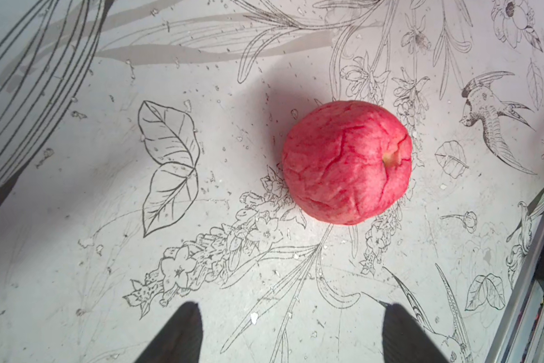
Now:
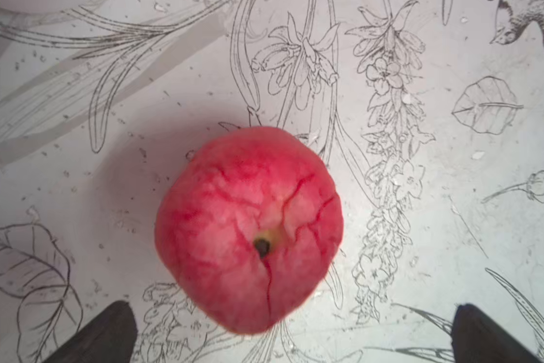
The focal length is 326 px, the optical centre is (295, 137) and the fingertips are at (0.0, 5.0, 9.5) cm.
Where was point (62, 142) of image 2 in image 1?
[220, 65]
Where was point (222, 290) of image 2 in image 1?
[364, 175]
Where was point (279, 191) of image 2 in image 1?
[398, 134]
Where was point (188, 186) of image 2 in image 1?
[354, 112]
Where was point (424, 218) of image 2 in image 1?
[410, 214]
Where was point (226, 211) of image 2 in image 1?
[377, 131]
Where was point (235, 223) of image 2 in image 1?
[379, 140]
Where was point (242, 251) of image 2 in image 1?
[379, 157]
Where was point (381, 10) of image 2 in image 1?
[412, 74]
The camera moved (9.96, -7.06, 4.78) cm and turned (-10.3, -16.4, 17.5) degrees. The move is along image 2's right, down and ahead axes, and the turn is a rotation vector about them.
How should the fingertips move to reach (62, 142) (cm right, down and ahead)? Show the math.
Match in image 1: (220, 65)
Lens distortion: small
Corrected for the turn = (220, 65) rotated by (10.3, 16.4, -17.5) degrees = (285, 17)
Parallax in x = 285 - 62 = 223 px
Pixels from centre = 285 - 295 = -10 px
Depth = (focal length · move right - pixels from centre · move ahead) / parallax = (326 · 9.96 - (-10) · 4.78) / 223 = (3246.96 - (-47.8)) / 223 = 3294.76 / 223 = 14.8 cm
Right of the camera = (x - centre x) · depth / focal length = (62 - 295) · 14.8 / 326 = -10.6 cm
Down from the camera = (y - centre y) · depth / focal length = (142 - 137) · 14.8 / 326 = 0.2 cm
Offset = (right, down, depth) - fingertips = (-10.6, 0.2, 14.8) - (0.0, 5.0, 9.5) = (-10.6, -4.8, 5.3) cm
Between the fingers? no
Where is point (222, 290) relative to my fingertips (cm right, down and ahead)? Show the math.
Match in image 1: (364, 175)
Lens distortion: small
Corrected for the turn = (364, 175) rotated by (10.3, 16.4, -17.5) degrees = (470, 77)
Parallax in x = 470 - 222 = 248 px
Pixels from centre = 470 - 295 = 175 px
Depth = (focal length · move right - pixels from centre · move ahead) / parallax = (326 · 9.96 - 175 · 4.78) / 248 = (3246.96 - 836.5) / 248 = 2410.46 / 248 = 9.7 cm
Right of the camera ≈ -2.2 cm
Down from the camera ≈ 4.3 cm
Offset = (right, down, depth) - fingertips = (-2.2, 4.3, 9.7) - (0.0, 5.0, 9.5) = (-2.2, -0.7, 0.2) cm
Between the fingers? maybe
